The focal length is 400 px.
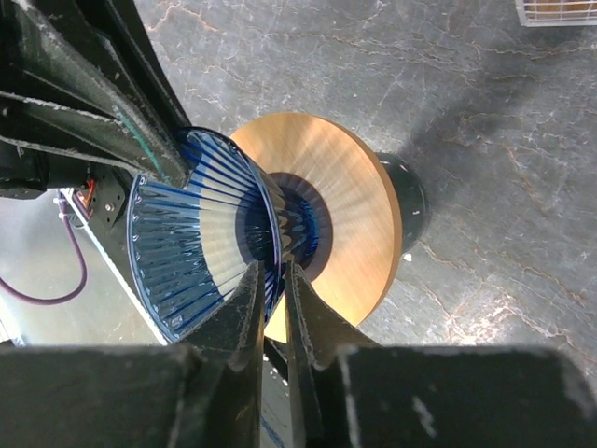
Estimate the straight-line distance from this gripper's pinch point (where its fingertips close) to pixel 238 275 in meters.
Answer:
0.063

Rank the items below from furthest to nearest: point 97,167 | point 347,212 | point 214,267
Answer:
1. point 97,167
2. point 214,267
3. point 347,212

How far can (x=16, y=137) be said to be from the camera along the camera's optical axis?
0.156m

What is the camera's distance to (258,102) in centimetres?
38.0

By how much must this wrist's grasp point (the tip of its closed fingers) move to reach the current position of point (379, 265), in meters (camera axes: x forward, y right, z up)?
(0.032, 0.044, -0.001)

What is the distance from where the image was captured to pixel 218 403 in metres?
0.046

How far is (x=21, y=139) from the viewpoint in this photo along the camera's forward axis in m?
0.157

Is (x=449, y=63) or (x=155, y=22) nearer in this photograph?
(x=449, y=63)

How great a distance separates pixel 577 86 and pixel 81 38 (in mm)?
272

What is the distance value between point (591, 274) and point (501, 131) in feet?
0.352

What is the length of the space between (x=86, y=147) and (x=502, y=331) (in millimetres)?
287

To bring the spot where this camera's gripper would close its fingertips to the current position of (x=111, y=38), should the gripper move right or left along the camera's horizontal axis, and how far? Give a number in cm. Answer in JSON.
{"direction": "left", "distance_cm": 6.1}

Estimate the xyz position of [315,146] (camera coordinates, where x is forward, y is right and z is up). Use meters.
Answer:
(0.191, 0.008, 0.037)

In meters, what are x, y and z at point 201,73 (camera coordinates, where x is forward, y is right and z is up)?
(0.415, -0.101, 0.157)

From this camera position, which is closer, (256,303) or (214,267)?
(256,303)

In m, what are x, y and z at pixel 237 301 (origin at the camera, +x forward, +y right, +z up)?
(0.105, -0.016, -0.020)

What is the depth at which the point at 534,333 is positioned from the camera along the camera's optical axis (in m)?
0.279

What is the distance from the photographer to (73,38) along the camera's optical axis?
0.410ft

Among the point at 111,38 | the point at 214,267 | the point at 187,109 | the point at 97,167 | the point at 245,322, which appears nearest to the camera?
the point at 245,322

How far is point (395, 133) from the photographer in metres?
0.314

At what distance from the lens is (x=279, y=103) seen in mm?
368

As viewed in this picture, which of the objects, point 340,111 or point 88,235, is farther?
point 88,235

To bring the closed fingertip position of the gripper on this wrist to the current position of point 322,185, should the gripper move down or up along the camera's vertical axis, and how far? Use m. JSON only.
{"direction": "up", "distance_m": 0.036}

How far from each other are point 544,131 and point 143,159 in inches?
9.65

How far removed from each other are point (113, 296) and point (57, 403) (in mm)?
575

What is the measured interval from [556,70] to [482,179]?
0.078m

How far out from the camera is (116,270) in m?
0.534
